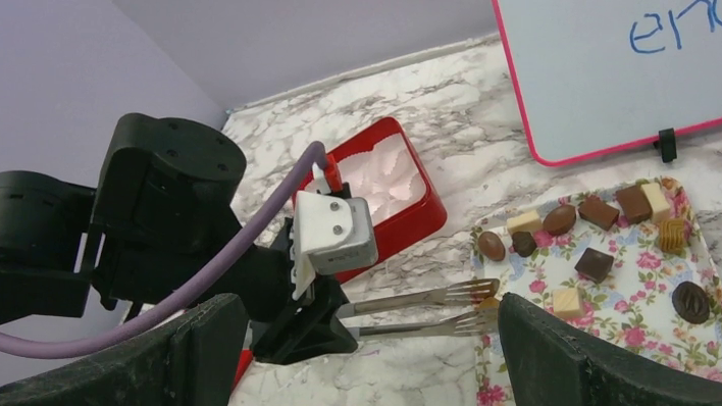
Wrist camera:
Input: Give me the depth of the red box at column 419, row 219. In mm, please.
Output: It's roughly 532 mm from the lens.
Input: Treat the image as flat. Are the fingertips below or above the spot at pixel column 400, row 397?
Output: In the image, the fingertips are above the spot at pixel column 400, row 397.
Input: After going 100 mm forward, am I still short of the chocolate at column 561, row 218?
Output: Yes.
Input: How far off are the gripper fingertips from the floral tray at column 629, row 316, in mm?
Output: That's about 336 mm.
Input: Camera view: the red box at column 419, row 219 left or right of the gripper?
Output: Right, I think.
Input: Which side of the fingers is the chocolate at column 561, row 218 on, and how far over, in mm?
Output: It's 189 mm right.
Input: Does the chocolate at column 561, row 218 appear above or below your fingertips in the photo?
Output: In the photo, the chocolate at column 561, row 218 is above the fingertips.
